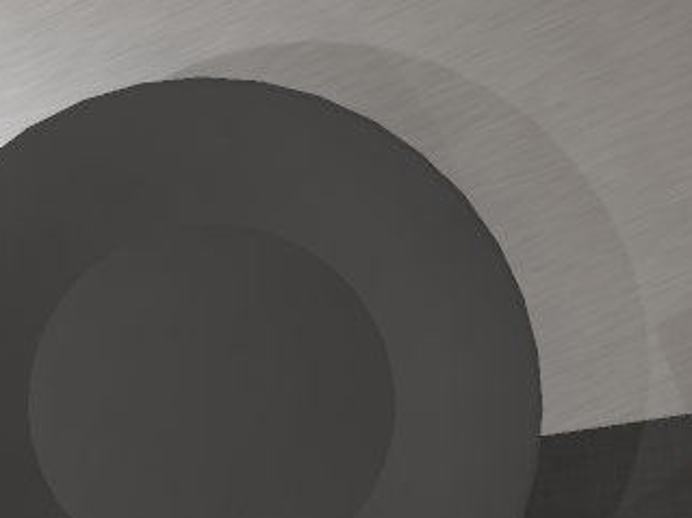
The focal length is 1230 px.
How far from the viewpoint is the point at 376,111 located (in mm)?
440

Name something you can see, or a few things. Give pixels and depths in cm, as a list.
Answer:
- plate [207, 406]: 43.7 cm

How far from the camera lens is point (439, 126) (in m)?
0.442

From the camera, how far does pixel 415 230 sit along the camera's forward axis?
0.427m

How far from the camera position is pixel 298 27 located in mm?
436

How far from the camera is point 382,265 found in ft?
1.425

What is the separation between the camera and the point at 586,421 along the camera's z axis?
0.453m

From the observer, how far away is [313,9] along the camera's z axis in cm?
43.6
